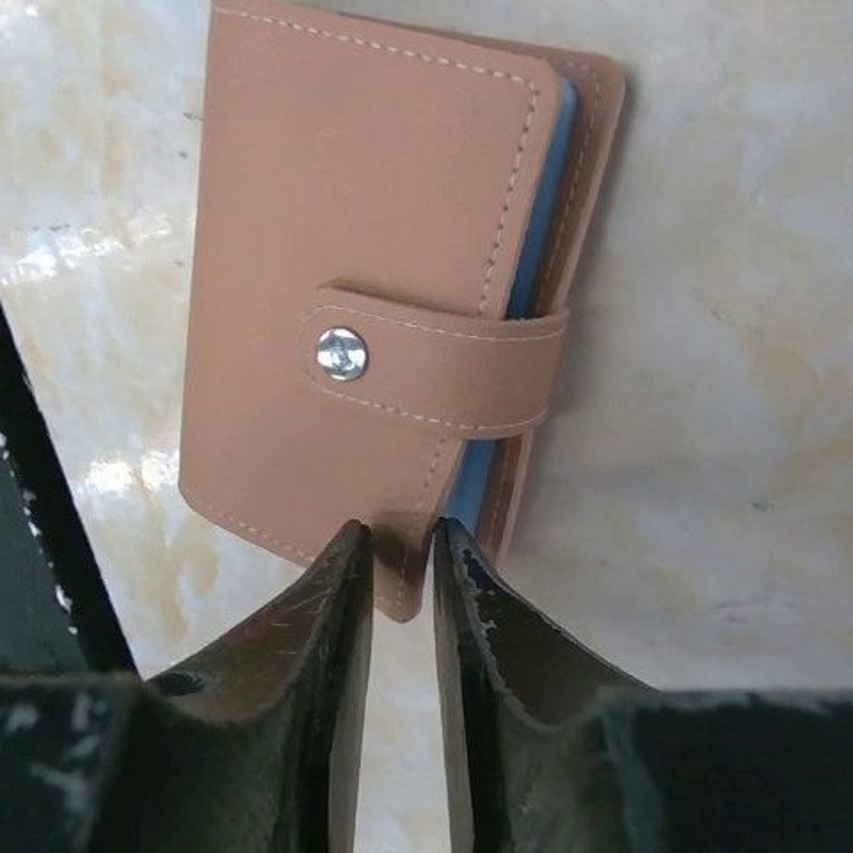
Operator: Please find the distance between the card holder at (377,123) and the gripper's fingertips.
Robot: 7.5 cm
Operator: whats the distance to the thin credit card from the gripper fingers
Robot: 1.3 cm
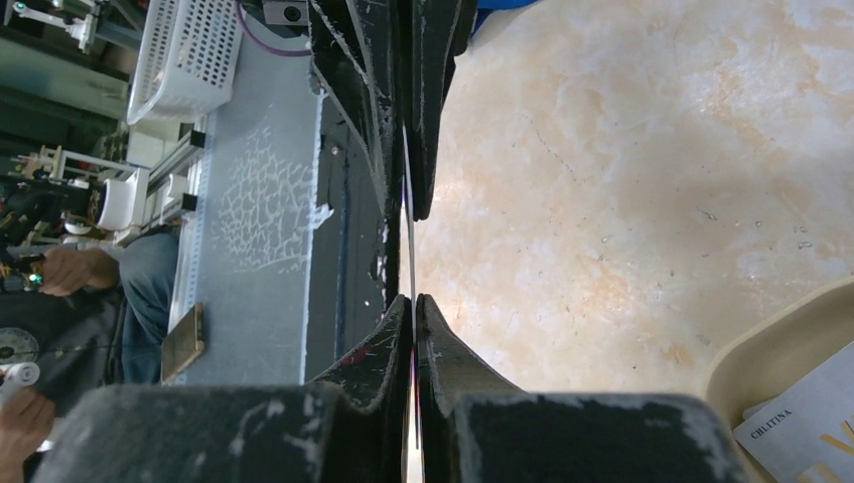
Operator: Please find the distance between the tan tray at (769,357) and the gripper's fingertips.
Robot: 15.0 cm
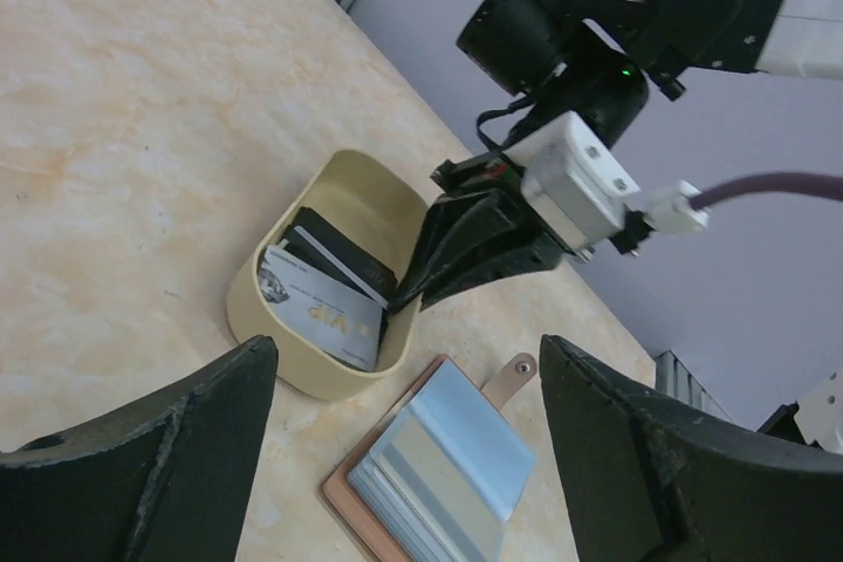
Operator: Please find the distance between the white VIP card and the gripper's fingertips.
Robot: 16.3 cm
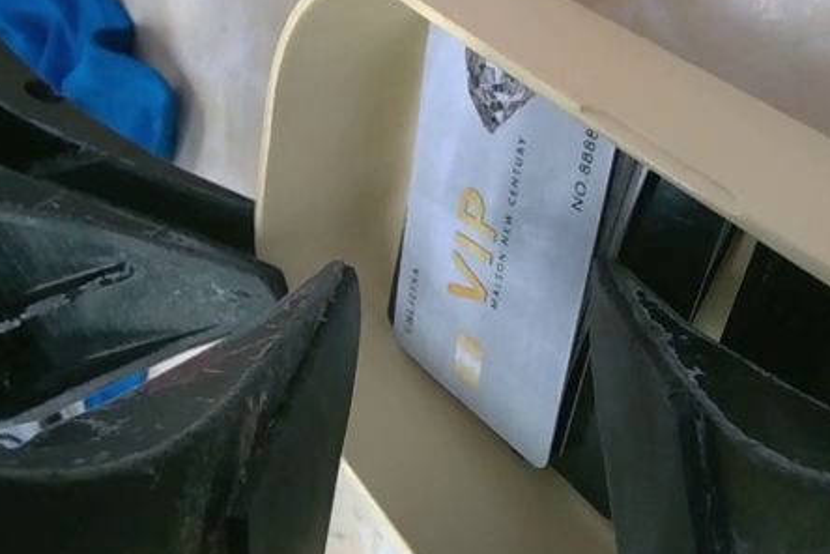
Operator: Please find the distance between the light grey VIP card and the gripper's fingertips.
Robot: 2.3 cm
